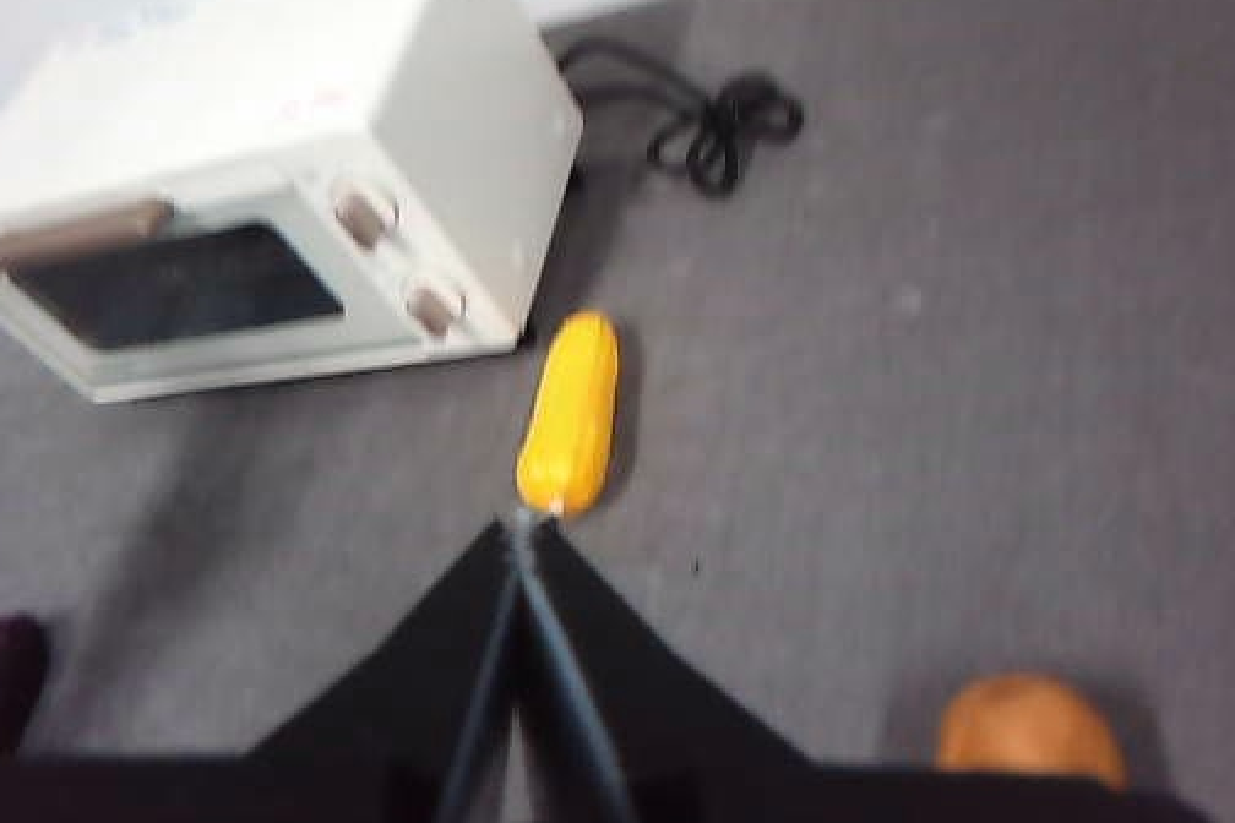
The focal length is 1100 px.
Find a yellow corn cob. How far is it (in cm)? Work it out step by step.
Location: (562, 469)
Edges: (534, 401), (612, 423)
Span in the image = √((612 − 534)² + (423 − 401)²) = 81 px
Real span ≈ 4.4 cm
Distance = focal length × real span ÷ span in the image = 1100 × 4.4 ÷ 81 = 59.8 cm
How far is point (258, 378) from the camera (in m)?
0.736
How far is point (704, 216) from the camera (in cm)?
68.1
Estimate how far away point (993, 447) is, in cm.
49.8
